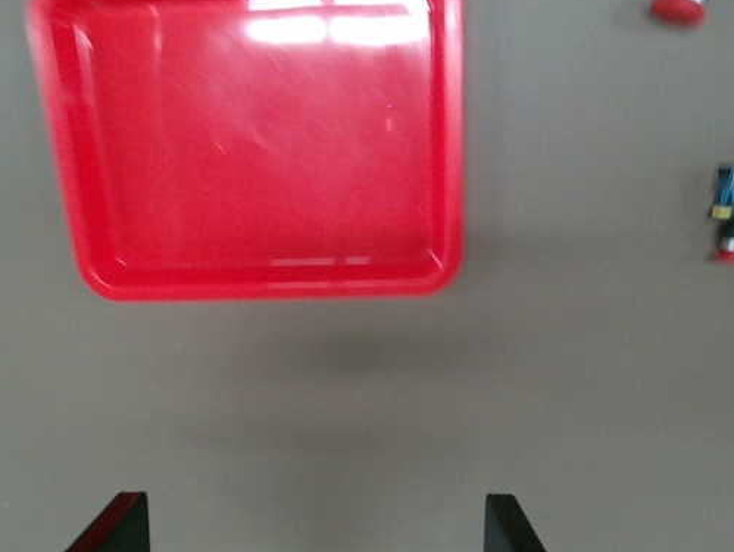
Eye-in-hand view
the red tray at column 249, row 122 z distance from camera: 48 centimetres
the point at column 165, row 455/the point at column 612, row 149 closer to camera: the point at column 612, row 149
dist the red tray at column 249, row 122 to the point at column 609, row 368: 39 centimetres
